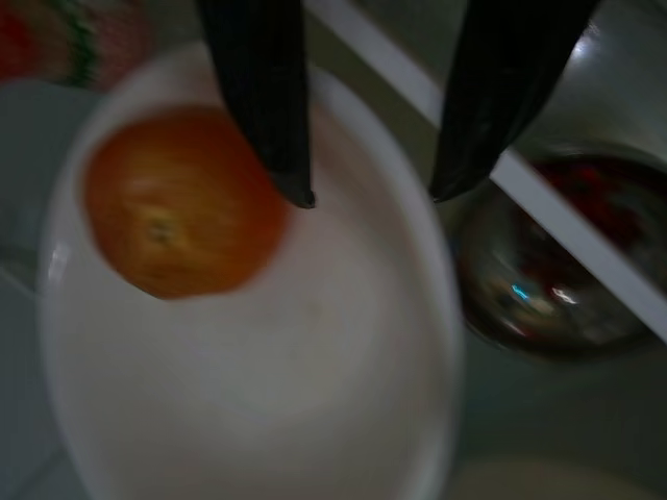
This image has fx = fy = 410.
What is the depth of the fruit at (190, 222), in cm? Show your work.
Physical size ≈ 5.9 cm
Opposite edges: (127, 125), (233, 288)
Apparent size = √((233 − 127)² + (288 − 125)²) = 194 px
Distance from the camera = focal length × physical size / apparent size = 410 × 5.9 / 194 = 12.5 cm
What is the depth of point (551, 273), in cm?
34.8
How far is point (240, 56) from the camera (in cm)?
6.6
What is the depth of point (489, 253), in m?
0.348
